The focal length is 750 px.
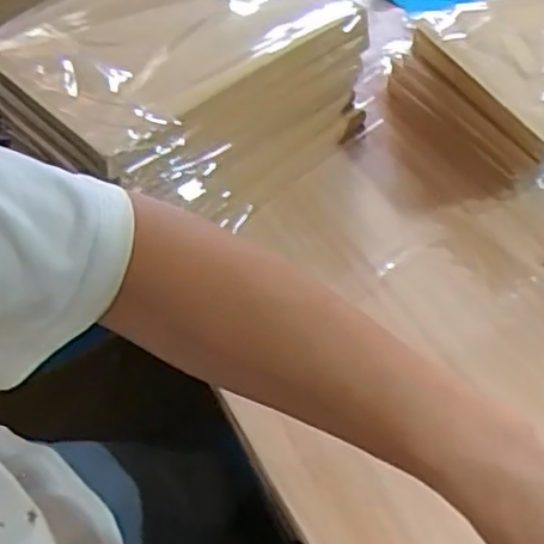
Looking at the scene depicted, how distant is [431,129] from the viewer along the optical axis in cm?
82.0

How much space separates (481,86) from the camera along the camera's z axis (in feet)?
2.332

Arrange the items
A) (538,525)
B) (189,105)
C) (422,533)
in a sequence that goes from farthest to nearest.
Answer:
(189,105) > (422,533) > (538,525)

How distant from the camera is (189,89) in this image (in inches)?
24.33

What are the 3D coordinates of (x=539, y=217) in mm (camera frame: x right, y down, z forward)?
(267, -55, 733)

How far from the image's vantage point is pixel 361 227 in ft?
2.433

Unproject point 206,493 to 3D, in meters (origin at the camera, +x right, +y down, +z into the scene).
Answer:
(-0.066, 0.224, 0.763)

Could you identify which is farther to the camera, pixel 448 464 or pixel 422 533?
pixel 422 533

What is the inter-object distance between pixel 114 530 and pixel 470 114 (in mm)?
516

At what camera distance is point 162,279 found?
37.6 centimetres

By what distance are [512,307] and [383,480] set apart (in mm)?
223

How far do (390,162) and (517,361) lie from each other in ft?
0.852

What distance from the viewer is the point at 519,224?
731 mm

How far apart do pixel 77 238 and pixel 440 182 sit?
501 millimetres

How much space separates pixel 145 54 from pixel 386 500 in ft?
1.354

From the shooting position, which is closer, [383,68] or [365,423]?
[365,423]

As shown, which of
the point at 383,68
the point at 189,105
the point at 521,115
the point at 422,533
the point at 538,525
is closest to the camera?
the point at 538,525

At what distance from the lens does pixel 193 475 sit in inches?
30.41

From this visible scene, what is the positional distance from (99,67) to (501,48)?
0.372 metres

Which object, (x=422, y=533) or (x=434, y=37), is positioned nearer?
(x=422, y=533)

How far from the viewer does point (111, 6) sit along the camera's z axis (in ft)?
2.253

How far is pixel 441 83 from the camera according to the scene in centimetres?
76.7

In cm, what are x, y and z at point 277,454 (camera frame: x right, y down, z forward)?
(0.5, 14.0, 57.2)
